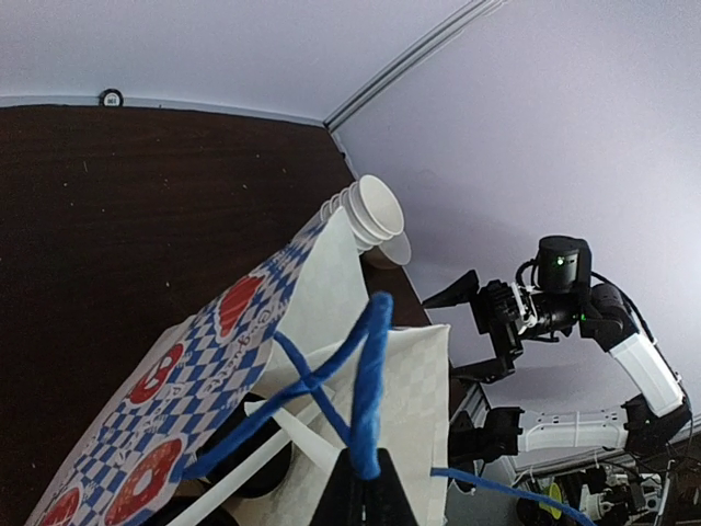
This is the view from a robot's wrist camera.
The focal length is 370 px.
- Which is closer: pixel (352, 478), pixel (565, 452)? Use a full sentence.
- In the comparison between pixel (352, 478) and pixel (565, 452), the closer to the camera is pixel (352, 478).
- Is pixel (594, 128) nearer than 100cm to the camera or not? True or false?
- true
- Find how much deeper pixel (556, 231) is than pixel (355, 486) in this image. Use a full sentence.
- Along the optical axis, pixel (556, 231) is offset behind pixel (355, 486) by 60cm.
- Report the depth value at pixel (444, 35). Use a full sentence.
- The estimated depth of pixel (444, 35) from the camera is 68cm.
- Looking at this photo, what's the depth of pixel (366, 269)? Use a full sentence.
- The z-distance from the camera to pixel (366, 269) is 70cm.
